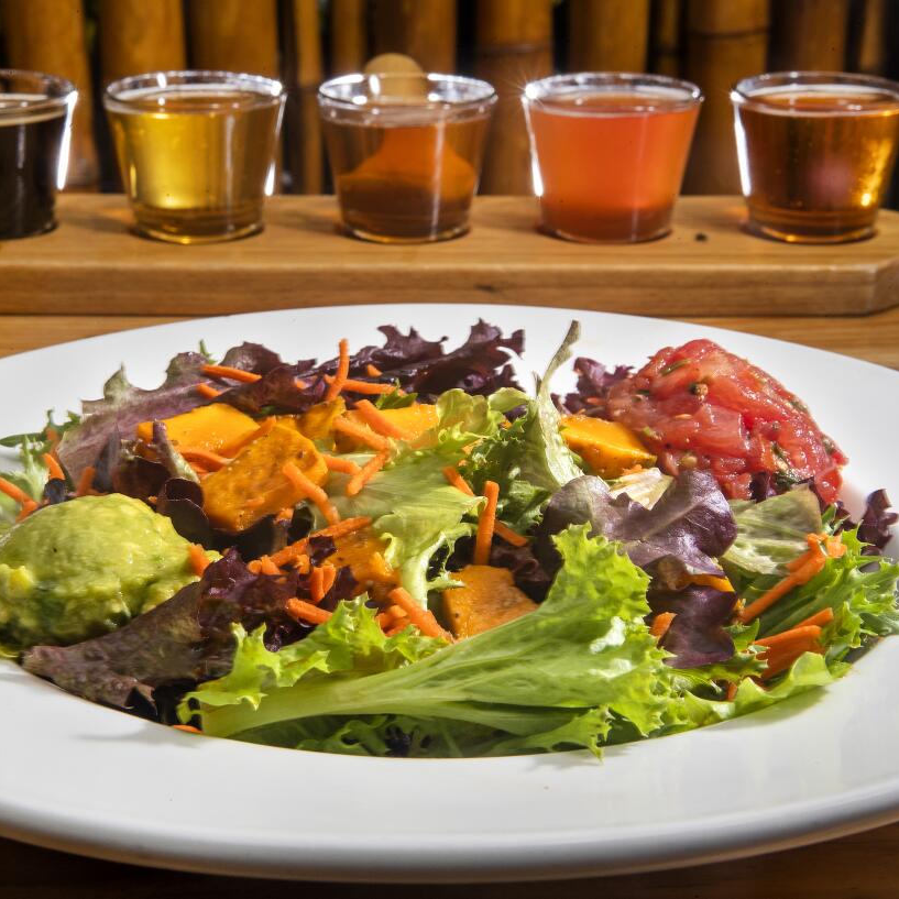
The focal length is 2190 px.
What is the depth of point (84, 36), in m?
1.039
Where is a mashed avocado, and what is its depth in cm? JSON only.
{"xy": [69, 570], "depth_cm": 53.6}
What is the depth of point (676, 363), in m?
0.614
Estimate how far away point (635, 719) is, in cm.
49.6
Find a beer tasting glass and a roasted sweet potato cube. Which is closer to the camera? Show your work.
Beer tasting glass: at (610, 152), depth ≈ 82.2 cm
Roasted sweet potato cube: at (261, 480), depth ≈ 56.7 cm
Compare the depths: 56.7 < 82.2
Closer: roasted sweet potato cube
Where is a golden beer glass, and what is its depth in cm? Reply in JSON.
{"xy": [817, 152], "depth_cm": 82.0}
